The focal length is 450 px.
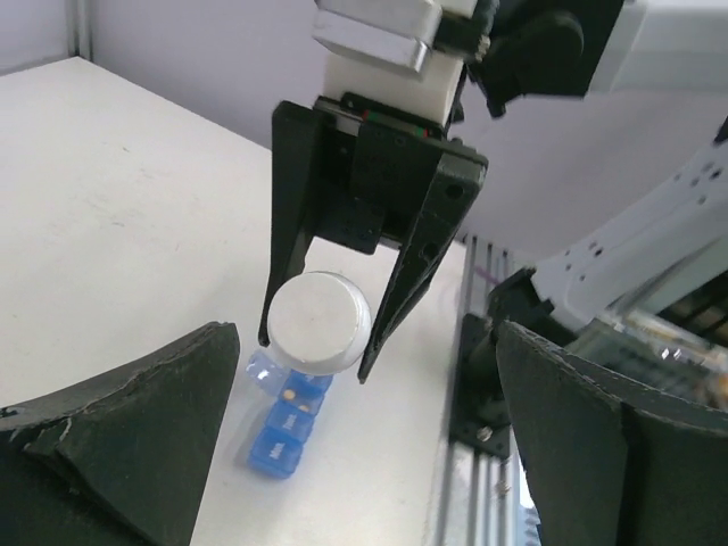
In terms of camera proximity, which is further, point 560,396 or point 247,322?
point 247,322

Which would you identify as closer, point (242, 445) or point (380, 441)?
point (242, 445)

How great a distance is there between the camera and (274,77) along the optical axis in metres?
0.703

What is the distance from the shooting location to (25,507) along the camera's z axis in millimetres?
61

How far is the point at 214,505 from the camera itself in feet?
1.103

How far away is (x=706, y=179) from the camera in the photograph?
0.350 metres

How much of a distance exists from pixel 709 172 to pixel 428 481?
1.164 ft

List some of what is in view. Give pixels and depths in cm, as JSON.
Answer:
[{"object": "strip", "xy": [279, 438], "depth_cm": 36.8}]

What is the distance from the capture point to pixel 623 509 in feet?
0.238

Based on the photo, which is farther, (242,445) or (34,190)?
(34,190)

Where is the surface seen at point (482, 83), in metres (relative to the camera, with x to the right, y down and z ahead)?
(0.067, -0.110, 0.252)

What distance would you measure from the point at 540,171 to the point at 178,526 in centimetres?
70.2

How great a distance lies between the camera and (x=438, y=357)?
537 millimetres

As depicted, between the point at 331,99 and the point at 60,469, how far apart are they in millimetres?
188

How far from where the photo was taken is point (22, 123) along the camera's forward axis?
553 millimetres

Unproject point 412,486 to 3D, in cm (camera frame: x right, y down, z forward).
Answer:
(4.4, 19.2, 40.8)

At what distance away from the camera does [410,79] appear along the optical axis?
193mm

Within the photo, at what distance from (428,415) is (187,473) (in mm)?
391
